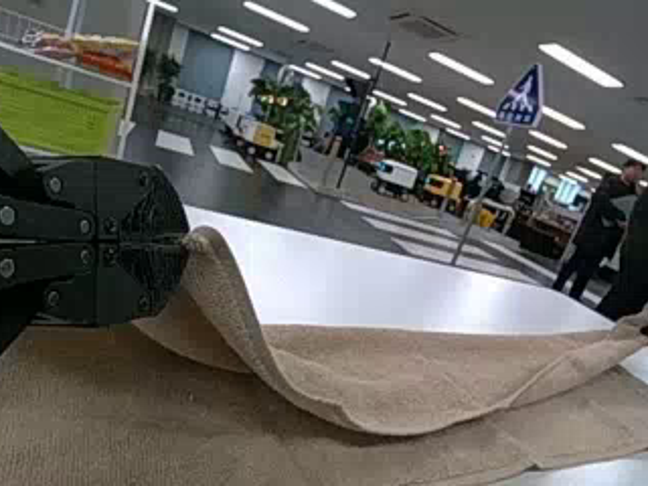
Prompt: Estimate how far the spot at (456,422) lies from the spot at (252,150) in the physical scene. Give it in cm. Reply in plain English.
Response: The straight-line distance between the spot at (252,150) and the spot at (456,422) is 705 cm.

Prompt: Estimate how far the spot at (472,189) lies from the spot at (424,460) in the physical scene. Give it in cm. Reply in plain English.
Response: The straight-line distance between the spot at (424,460) and the spot at (472,189) is 730 cm.

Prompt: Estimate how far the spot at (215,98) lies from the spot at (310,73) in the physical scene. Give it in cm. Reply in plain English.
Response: The straight-line distance between the spot at (310,73) and the spot at (215,98) is 161 cm.

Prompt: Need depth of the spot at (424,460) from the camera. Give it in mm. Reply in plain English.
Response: The distance between the lens and the spot at (424,460) is 304 mm.

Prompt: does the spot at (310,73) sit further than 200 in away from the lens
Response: Yes

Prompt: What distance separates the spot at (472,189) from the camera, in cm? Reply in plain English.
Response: The camera sees the spot at (472,189) at a depth of 713 cm.

